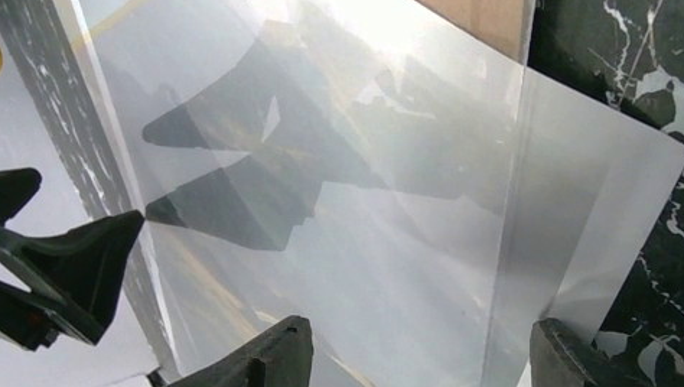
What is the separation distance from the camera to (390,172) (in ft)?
0.57

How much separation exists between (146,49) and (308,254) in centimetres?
11.6

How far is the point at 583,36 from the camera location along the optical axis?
0.11m

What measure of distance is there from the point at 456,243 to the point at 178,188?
21.4 centimetres

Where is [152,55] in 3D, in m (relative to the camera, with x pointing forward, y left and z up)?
(0.286, 0.077, 0.057)

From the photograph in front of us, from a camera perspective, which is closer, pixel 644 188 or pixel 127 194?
pixel 644 188

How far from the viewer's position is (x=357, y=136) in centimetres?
18.0

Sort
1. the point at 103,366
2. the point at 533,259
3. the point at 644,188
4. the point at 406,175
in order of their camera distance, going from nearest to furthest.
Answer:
the point at 644,188 < the point at 533,259 < the point at 406,175 < the point at 103,366

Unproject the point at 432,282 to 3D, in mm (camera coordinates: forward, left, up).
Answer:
(179, -26, -26)

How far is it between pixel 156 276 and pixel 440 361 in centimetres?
34.5

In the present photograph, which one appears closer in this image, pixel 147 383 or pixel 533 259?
pixel 533 259

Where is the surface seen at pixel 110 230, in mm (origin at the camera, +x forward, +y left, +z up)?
(385, 130, -22)

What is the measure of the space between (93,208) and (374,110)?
480mm

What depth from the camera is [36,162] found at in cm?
65.5

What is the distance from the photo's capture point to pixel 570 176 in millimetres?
121

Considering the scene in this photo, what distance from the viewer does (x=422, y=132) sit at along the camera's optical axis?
15.5cm

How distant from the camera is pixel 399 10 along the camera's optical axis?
145mm

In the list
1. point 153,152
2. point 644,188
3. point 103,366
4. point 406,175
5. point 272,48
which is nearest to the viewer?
point 644,188

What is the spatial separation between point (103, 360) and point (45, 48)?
1.308 feet

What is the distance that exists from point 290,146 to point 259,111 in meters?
0.02

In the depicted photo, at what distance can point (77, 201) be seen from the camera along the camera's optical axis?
26.56 inches

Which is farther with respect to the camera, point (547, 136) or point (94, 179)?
point (94, 179)

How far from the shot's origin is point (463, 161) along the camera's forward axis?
0.15m
